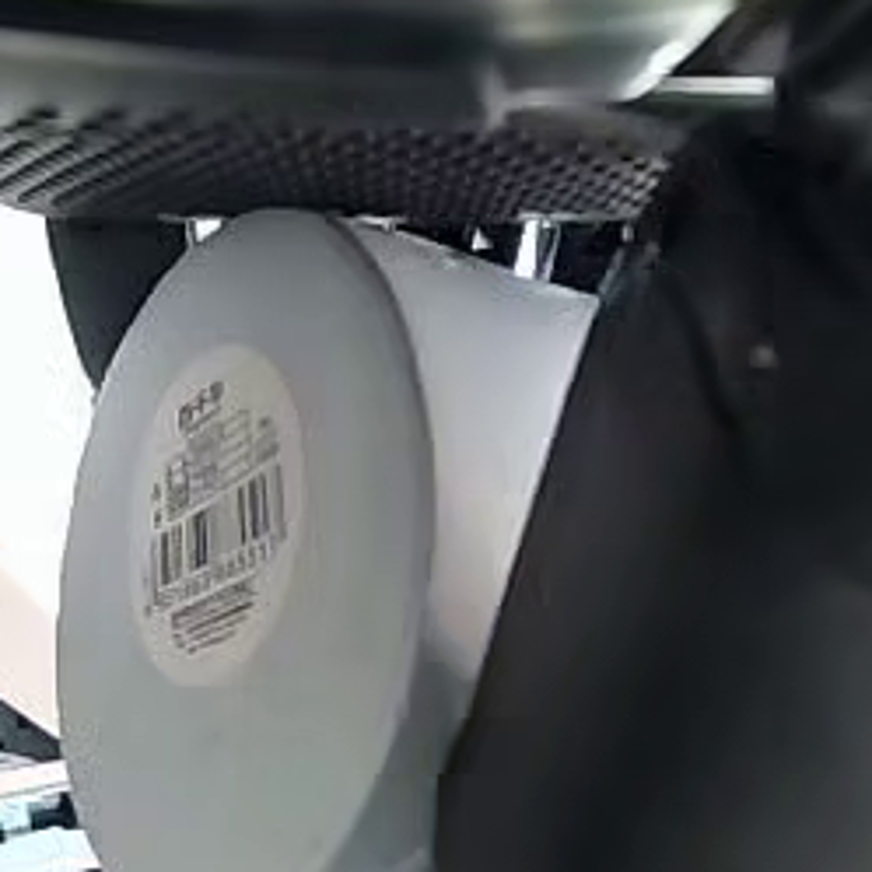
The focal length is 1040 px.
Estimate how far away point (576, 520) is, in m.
0.06
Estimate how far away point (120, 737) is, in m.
0.10
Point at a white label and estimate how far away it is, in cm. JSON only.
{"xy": [222, 474], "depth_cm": 9.1}
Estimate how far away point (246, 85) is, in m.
0.05
